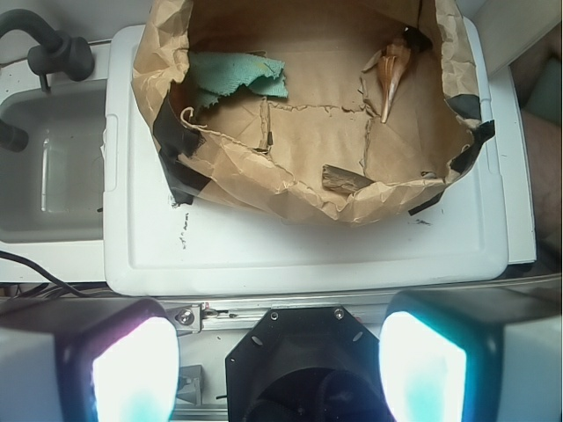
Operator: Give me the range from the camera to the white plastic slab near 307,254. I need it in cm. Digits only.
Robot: 28.6
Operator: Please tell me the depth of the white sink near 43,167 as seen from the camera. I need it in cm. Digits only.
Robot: 34.0
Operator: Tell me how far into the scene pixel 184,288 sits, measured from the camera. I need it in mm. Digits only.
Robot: 288
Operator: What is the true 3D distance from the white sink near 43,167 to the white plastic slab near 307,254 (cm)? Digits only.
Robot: 33.4
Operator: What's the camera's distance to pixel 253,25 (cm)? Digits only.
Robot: 29.5
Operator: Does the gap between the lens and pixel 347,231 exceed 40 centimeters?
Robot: No
